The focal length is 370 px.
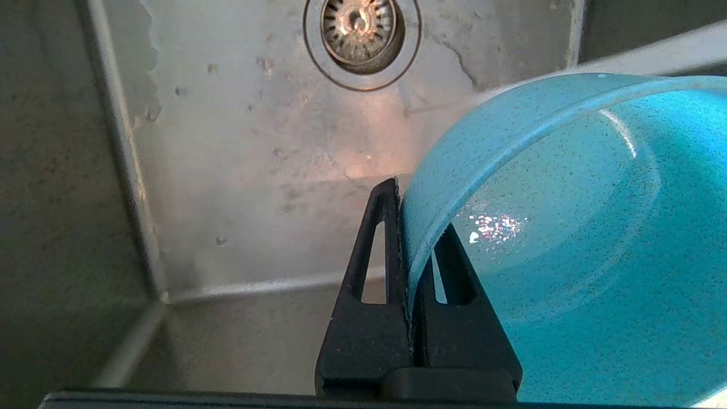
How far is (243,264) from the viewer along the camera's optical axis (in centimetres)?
40.2

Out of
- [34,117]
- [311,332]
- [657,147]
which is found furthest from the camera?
[311,332]

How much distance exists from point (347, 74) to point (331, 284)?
0.738 feet

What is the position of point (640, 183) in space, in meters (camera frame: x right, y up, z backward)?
(0.105, 0.011, -0.139)

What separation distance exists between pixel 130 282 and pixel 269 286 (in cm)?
13.4

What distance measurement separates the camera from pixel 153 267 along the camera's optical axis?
1.227ft

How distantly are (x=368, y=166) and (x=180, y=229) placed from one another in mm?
206

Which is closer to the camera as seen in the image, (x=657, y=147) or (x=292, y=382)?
(x=657, y=147)

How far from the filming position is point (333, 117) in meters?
0.38

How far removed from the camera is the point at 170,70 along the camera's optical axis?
0.33m

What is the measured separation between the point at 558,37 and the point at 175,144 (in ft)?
1.37

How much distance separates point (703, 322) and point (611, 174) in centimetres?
5.8

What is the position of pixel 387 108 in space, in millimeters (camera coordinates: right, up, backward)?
(22, 109, -387)

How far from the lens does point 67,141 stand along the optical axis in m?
0.26

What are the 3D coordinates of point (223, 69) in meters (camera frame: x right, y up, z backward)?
(-0.132, 0.132, -0.338)

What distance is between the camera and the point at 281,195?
391mm

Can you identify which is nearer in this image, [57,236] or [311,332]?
[57,236]

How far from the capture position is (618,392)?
0.13 metres

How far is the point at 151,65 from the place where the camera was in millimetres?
321

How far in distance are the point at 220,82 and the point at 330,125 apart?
0.11 metres

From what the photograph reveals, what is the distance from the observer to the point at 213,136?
0.35 meters

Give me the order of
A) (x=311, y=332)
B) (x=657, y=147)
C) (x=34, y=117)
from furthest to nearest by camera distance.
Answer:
(x=311, y=332) > (x=34, y=117) > (x=657, y=147)

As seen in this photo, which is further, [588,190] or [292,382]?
[292,382]
